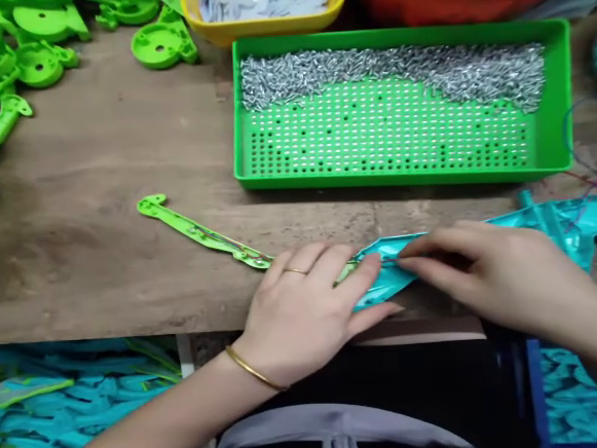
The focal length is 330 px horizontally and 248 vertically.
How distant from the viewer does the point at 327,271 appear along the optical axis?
0.222 metres

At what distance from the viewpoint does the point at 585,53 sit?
0.336 metres

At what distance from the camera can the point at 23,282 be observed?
0.886 feet

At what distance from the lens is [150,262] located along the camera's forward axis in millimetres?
277

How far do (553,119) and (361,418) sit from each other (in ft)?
1.150

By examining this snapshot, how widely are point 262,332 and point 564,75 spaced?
32.1 centimetres

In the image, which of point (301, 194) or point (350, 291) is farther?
point (301, 194)

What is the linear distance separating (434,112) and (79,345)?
2.903 feet

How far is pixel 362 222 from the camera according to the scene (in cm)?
29.5

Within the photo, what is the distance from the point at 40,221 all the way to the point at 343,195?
273 mm

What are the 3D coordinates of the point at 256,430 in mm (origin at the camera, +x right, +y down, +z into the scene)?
(-41, 275, 284)

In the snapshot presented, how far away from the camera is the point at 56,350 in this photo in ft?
2.249

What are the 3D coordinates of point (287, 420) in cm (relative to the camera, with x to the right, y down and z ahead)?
(-0.9, 24.9, 27.7)

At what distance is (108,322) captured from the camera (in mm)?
260

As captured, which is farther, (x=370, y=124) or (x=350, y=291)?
(x=370, y=124)

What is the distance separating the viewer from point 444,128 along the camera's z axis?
1.019ft

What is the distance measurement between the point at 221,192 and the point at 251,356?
18.3 cm

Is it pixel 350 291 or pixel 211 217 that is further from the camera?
pixel 211 217

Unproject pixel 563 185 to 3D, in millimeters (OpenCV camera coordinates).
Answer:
(214, -36, 312)

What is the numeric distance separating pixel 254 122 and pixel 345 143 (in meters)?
0.080

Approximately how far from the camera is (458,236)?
220mm
